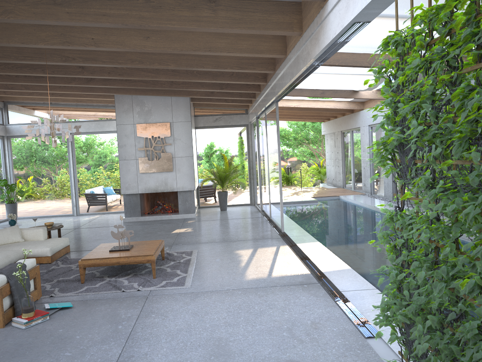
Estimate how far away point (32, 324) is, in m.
4.46
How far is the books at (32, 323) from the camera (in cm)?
446.3
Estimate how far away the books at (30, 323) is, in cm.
446.8
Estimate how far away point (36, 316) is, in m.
4.47
